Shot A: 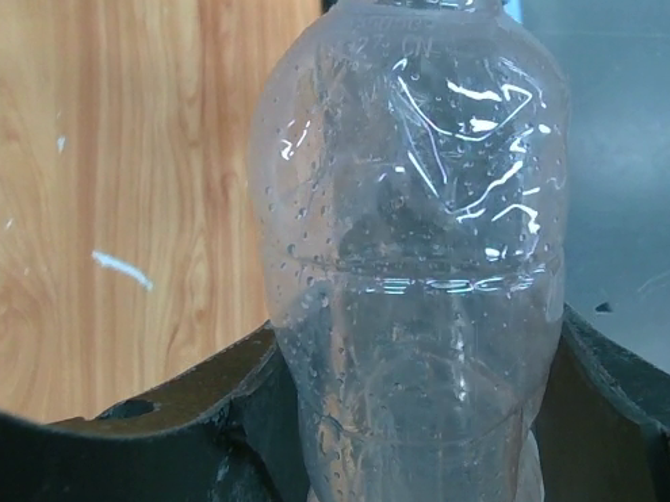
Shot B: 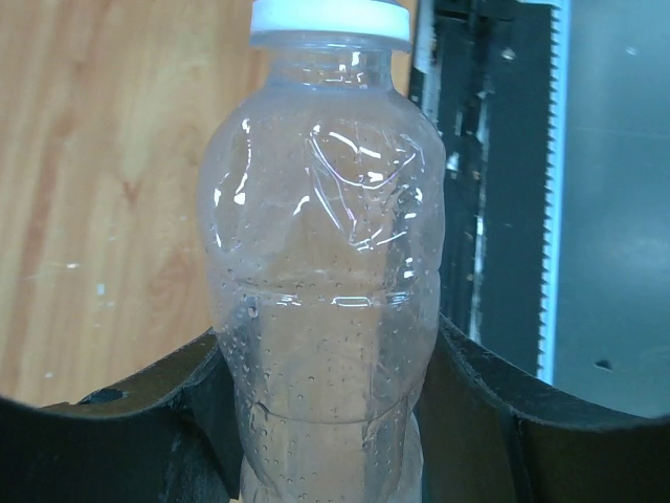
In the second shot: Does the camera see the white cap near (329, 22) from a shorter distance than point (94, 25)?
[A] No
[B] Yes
[B] Yes
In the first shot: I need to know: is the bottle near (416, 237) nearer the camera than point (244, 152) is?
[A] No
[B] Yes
[B] Yes
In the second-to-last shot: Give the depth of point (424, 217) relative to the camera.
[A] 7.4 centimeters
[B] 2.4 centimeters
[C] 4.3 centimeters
[A] 7.4 centimeters
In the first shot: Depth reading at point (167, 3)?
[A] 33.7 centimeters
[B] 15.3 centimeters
[A] 33.7 centimeters
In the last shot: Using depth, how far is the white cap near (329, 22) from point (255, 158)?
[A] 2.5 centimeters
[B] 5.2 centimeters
[A] 2.5 centimeters
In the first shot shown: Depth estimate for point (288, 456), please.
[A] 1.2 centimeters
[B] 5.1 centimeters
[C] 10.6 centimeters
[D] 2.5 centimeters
[C] 10.6 centimeters
